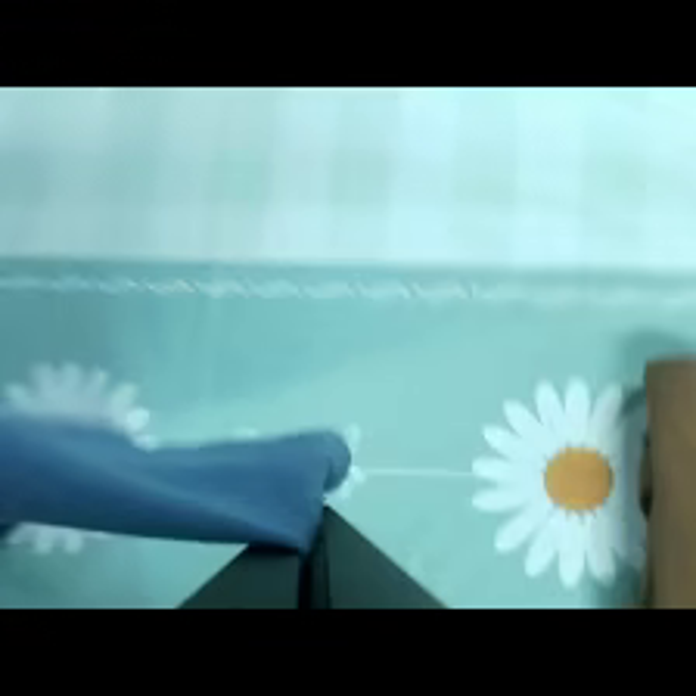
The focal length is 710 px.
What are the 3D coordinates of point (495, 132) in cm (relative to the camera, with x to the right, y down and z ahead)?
(12.6, -16.6, 46.4)

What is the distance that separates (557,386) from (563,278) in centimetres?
7.0

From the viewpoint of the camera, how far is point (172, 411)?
46.3 cm

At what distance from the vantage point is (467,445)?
43.6 centimetres

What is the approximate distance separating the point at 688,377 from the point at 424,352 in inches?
5.84

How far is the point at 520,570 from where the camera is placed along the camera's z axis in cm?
42.5

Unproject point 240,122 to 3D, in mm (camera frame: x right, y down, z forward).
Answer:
(-42, -180, 486)

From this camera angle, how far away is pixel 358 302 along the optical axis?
461 millimetres

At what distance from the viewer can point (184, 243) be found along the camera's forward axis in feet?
1.58

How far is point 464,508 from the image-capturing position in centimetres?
43.3

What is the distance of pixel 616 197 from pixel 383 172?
0.15m

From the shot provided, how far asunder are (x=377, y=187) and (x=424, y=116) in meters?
0.06

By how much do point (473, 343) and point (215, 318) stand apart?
167 millimetres

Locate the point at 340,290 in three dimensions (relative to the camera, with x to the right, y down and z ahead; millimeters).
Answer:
(25, -63, 464)

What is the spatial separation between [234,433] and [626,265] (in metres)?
0.27

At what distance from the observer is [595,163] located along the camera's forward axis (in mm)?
454

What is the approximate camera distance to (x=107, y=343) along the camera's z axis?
0.48 metres

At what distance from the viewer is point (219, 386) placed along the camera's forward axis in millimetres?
462
